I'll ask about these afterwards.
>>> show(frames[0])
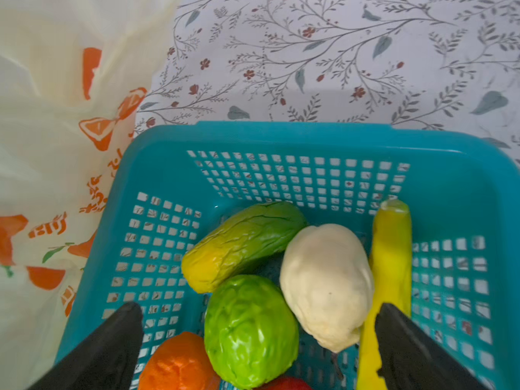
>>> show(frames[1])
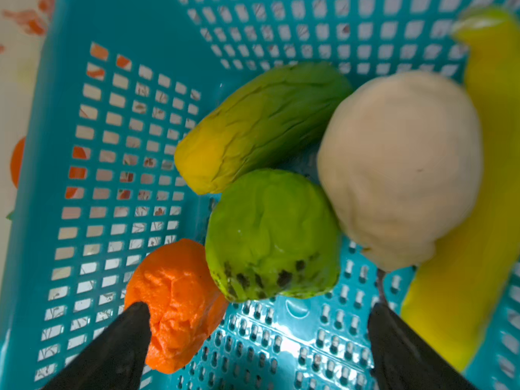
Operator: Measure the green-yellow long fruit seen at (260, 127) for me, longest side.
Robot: ~4.5 inches
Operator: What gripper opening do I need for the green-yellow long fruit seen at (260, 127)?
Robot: ~1.9 inches
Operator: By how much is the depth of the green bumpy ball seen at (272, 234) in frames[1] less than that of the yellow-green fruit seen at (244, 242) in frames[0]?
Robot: 4.4 inches
